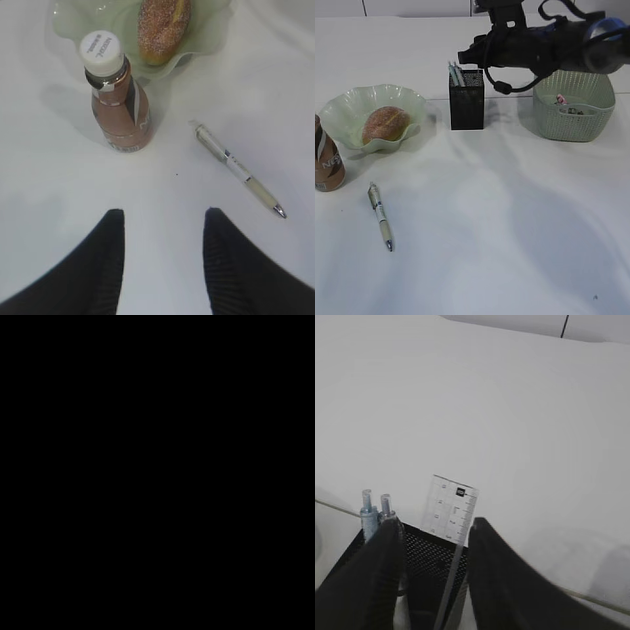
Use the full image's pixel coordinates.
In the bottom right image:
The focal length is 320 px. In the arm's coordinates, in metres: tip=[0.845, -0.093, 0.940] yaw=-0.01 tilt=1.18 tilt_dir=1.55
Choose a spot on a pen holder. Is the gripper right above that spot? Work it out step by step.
Pen holder: at (422, 567)
Spot straight below the gripper: (429, 625)
Offset right in the picture ≈ -0.004 m
Offset up in the picture ≈ 0.027 m
Picture right, in the arm's axes = (cos(yaw), sin(yaw)) = (cos(-0.01), sin(-0.01)) = (1.000, -0.010)
Picture up, in the arm's axes = (-sin(yaw), cos(yaw)) = (0.010, 1.000)
Move = offset right × picture right + offset up × picture up = -0.004 × (1.000, -0.010) + 0.027 × (0.010, 1.000) = (-0.004, 0.027) m
New position = tip + move = (0.845, -0.093) + (-0.004, 0.027) = (0.841, -0.066) m
Length of the move = √((-0.004)² + 0.027²) = 0.027 m
Lined up (within 0.02 m)? 0.027 ≥ 0.02, so no
